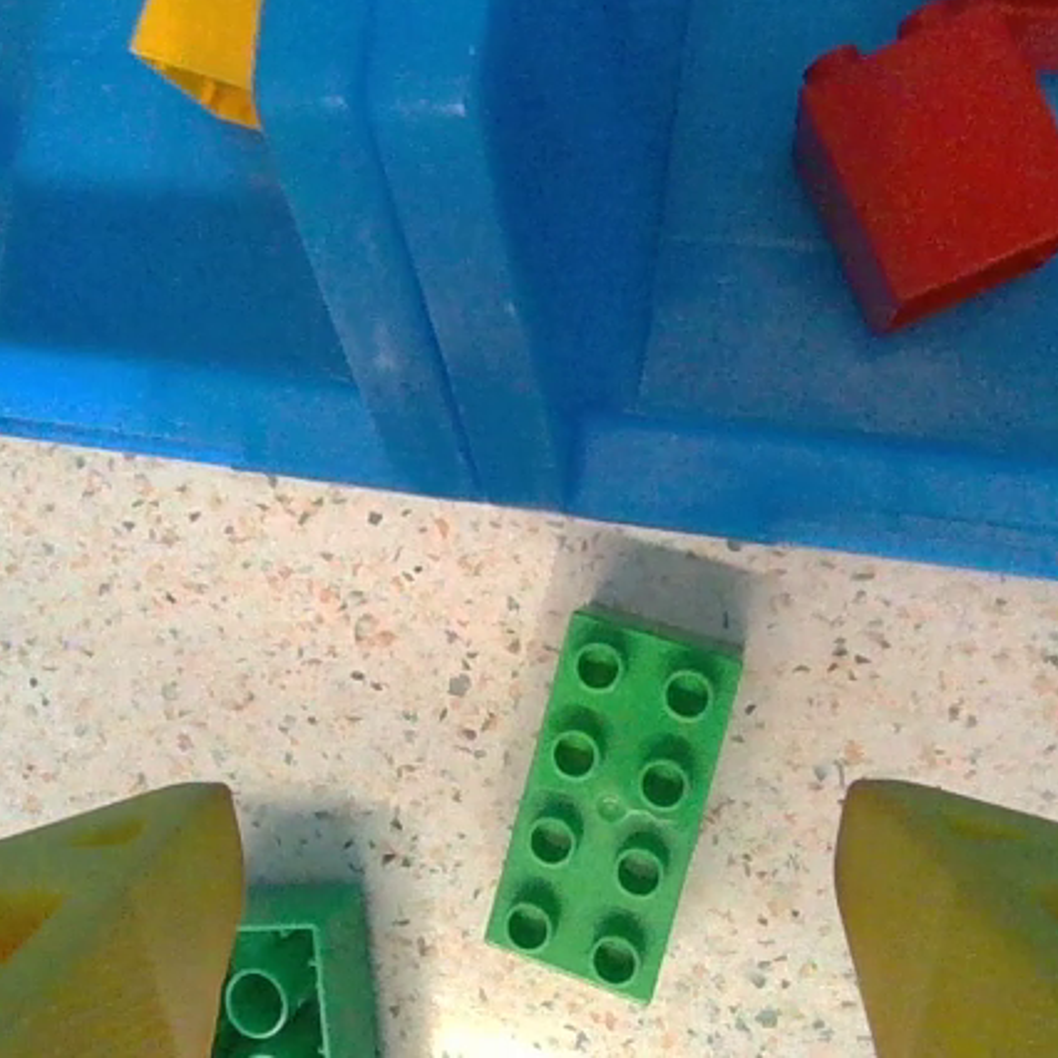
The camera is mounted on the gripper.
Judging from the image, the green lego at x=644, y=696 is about 6.4 centimetres long.
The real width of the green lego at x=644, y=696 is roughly 3.1 centimetres.
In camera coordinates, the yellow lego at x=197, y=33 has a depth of 18.2 centimetres.
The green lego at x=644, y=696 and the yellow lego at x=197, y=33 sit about 14.8 centimetres from each other.
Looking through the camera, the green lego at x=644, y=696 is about 17.2 centimetres away.
